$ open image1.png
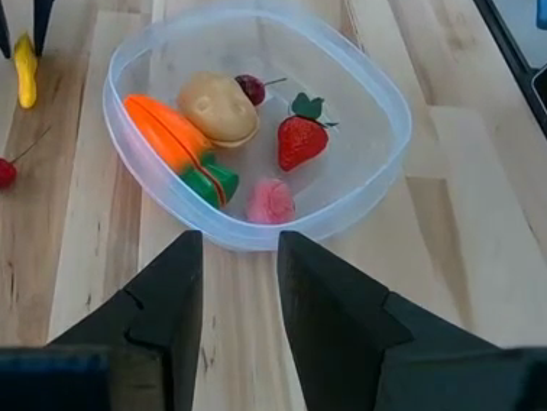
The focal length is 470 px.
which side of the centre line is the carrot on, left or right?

left

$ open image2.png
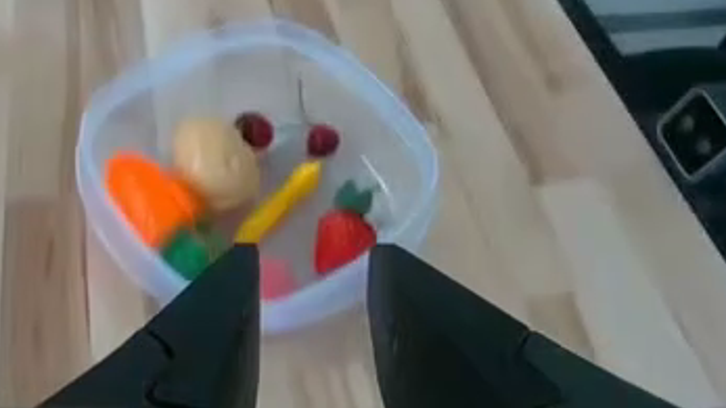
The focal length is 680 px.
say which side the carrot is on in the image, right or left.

left

